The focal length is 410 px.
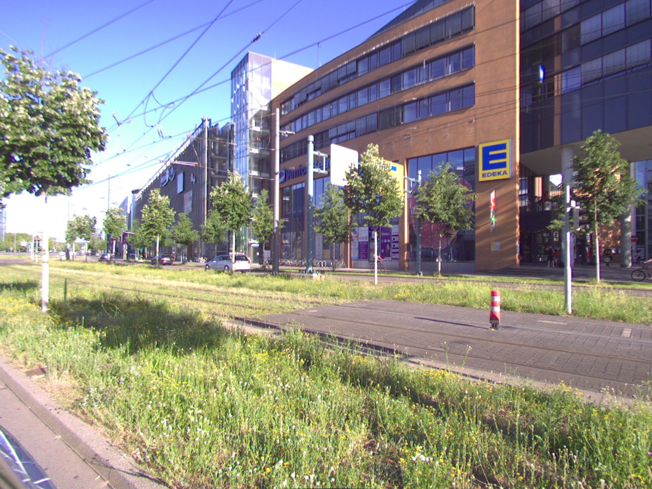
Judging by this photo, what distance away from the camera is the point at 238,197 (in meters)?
25.1

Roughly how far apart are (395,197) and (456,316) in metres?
7.94

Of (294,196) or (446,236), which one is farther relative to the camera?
(294,196)

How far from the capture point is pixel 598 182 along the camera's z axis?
22.2 m

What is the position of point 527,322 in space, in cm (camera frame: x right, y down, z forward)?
(489, 183, 980)

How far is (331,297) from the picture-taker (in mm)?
15633

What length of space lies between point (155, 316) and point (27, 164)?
4.04m

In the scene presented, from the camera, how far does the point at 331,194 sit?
115 ft

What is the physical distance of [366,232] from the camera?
1667 inches

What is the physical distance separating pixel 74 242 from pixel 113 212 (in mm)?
22481

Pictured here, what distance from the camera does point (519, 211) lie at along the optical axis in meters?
31.8

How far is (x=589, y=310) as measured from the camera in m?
11.0

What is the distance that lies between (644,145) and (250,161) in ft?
146

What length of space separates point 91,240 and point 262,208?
23660 millimetres

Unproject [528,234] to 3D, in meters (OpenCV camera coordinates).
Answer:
(21.58, -0.98, 42.96)

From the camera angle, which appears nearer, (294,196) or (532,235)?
(532,235)

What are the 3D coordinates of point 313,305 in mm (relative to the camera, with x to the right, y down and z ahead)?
(-385, 1927, 13364)

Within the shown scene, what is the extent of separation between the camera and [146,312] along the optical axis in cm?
975

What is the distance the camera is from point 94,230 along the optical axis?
49.7m

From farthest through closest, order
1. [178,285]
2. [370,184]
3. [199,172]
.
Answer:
[199,172]
[178,285]
[370,184]

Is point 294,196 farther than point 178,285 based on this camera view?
Yes

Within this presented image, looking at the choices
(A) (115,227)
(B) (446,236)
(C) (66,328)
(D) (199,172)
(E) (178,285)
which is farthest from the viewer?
(D) (199,172)

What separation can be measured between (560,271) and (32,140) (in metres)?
31.1
